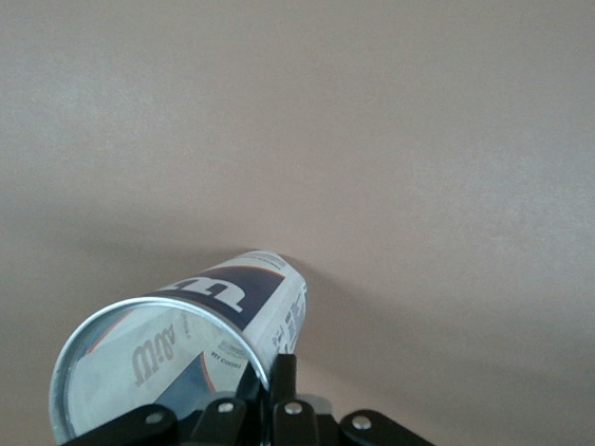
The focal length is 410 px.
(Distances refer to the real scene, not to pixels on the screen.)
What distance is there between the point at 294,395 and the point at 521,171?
10.88 inches

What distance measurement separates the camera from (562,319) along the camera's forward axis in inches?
12.59

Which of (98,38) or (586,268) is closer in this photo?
(586,268)

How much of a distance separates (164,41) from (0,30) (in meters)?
0.139

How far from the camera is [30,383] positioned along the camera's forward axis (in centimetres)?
35.1

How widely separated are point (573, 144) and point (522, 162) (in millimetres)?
40

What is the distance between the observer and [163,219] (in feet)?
1.112

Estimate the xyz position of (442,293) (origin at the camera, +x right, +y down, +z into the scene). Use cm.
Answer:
(11.6, 5.6, 32.6)

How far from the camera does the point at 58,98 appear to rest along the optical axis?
342mm

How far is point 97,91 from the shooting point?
0.340 meters

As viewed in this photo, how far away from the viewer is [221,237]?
13.23 inches

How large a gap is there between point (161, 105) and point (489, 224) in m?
0.281

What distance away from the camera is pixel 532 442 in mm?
324

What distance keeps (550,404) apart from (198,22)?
0.417m

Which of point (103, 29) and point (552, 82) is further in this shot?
point (103, 29)

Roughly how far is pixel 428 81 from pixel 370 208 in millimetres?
108

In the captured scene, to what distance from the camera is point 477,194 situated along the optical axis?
32.2 cm

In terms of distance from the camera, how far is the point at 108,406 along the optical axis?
158 millimetres

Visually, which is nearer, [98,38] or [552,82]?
[552,82]

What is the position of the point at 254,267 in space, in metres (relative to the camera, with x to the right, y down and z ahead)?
(-0.025, 0.026, 0.234)

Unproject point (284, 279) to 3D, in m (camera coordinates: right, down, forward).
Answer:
(-0.008, 0.035, 0.251)
